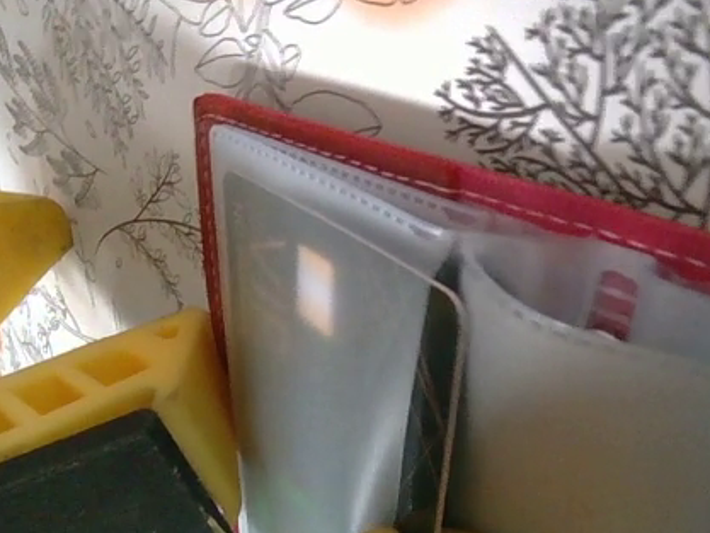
depth order the card holder seen at (709, 261) vs the credit card seen at (424, 428) - farther = the credit card
nearer the camera, the point at (269, 482) or the point at (21, 138) = the point at (269, 482)
the point at (77, 464) z-depth = 9.0 cm
the point at (564, 215) depth = 7.1 cm
camera range to the point at (668, 448) = 6.1 cm
camera depth of the point at (92, 414) = 10.0 cm
the credit card seen at (424, 428) distance from the card holder seen at (709, 261) = 4.1 cm
